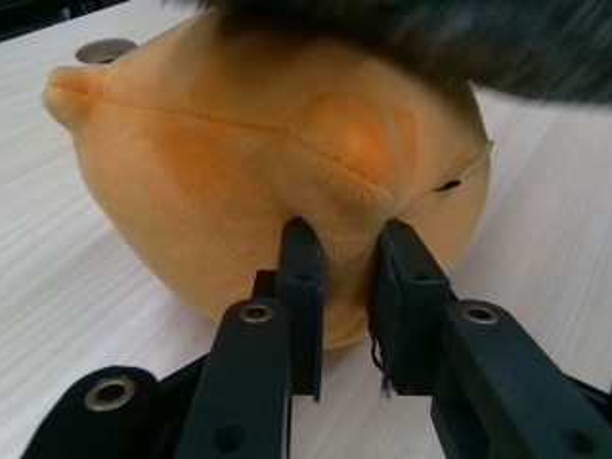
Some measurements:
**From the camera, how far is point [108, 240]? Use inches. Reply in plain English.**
Point [108, 240] has a depth from the camera of 8.1 in.

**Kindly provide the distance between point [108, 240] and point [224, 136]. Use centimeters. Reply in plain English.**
The 3D distance between point [108, 240] and point [224, 136] comes to 13.4 cm.

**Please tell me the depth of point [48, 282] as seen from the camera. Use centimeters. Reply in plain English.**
The depth of point [48, 282] is 18.9 cm.

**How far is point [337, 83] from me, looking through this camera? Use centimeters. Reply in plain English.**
From the lens, point [337, 83] is about 11.4 cm away.

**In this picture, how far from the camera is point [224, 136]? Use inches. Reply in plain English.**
From the lens, point [224, 136] is about 4.0 in away.

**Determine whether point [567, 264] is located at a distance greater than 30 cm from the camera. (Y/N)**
N

